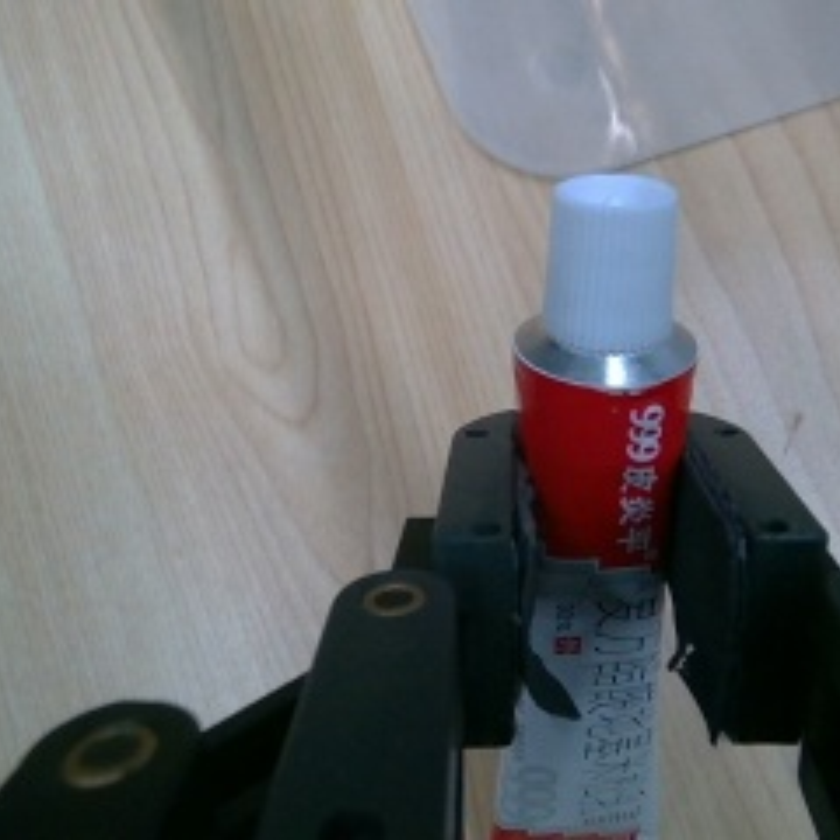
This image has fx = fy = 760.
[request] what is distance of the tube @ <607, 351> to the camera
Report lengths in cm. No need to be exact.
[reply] about 9 centimetres
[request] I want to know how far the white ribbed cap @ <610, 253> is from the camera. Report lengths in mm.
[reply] about 82 millimetres
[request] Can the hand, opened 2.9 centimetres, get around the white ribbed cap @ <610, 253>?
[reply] yes
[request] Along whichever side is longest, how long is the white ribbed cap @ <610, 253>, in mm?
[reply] about 19 millimetres
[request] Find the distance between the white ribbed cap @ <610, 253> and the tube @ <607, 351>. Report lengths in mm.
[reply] about 11 millimetres
